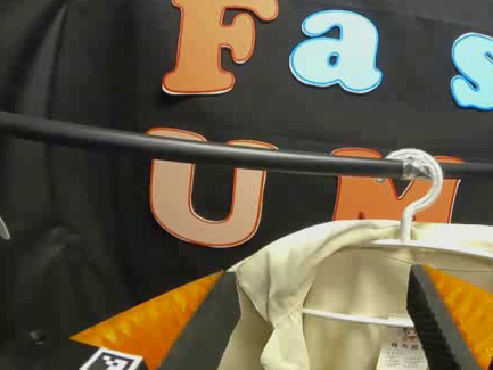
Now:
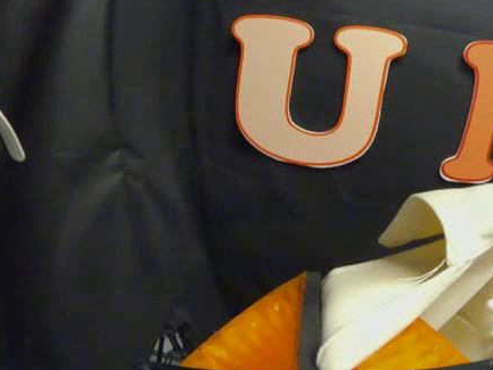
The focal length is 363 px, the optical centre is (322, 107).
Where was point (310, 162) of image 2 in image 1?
[210, 243]
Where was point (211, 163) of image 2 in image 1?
[132, 242]
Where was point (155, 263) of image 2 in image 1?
[92, 321]
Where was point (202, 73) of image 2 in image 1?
[122, 169]
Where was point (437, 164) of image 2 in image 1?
hidden
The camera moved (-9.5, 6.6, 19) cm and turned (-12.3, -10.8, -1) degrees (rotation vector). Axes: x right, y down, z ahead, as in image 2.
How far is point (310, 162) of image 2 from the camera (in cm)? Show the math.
Match in image 1: (210, 243)
Lens distortion: too large to triangulate
Estimated depth ≈ 71.4 cm
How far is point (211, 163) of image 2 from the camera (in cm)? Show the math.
Match in image 1: (132, 242)
Lens distortion: too large to triangulate
Estimated depth ≈ 75.6 cm
